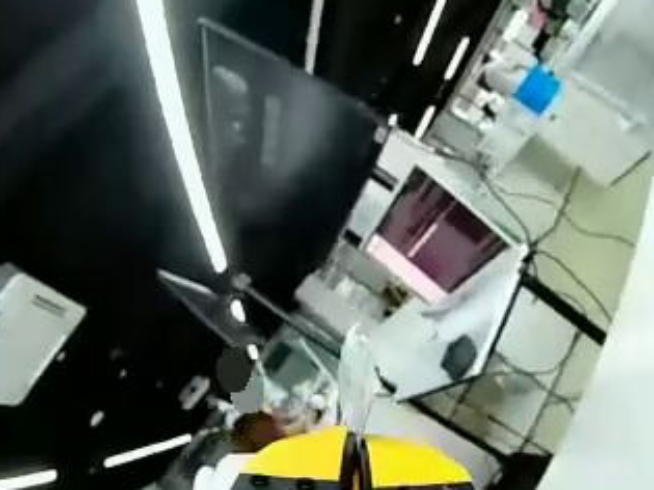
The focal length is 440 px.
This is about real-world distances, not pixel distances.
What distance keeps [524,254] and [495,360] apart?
1.395m

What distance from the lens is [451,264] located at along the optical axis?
824 millimetres

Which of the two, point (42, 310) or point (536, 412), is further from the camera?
point (42, 310)

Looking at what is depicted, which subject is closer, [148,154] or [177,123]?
[177,123]

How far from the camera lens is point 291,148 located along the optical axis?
74.8 centimetres

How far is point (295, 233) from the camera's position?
1039 mm

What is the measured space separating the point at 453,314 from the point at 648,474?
0.589m

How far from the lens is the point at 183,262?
12.768 ft

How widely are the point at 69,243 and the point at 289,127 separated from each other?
2457 millimetres

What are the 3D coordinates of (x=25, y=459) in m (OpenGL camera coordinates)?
(-2.852, -2.030, -3.054)

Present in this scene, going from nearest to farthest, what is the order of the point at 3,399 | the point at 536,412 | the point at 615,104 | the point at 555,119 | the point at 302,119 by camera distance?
the point at 302,119 → the point at 615,104 → the point at 536,412 → the point at 3,399 → the point at 555,119

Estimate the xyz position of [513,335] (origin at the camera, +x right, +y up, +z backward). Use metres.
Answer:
(0.864, -0.427, -1.889)

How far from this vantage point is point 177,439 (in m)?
5.075

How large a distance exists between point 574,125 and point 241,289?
2.308 m

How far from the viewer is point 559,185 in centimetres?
342.4

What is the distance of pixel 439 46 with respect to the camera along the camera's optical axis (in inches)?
219.49

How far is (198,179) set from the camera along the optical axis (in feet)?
9.526

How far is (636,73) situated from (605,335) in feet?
2.384

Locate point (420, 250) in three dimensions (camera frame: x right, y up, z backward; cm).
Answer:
(18.5, -1.1, -85.9)

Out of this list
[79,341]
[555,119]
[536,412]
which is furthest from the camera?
[79,341]

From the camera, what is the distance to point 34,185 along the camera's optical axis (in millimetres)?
2042

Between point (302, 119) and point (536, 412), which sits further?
point (536, 412)

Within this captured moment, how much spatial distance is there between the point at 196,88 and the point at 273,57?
2422 mm
